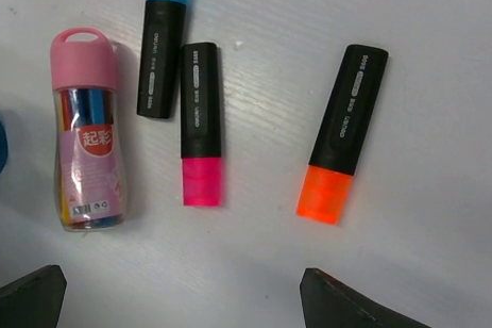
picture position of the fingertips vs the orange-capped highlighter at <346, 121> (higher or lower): lower
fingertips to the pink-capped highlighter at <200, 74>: 16.3 cm
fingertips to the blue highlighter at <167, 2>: 19.5 cm
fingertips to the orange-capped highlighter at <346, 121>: 15.3 cm
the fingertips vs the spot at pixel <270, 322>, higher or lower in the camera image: higher
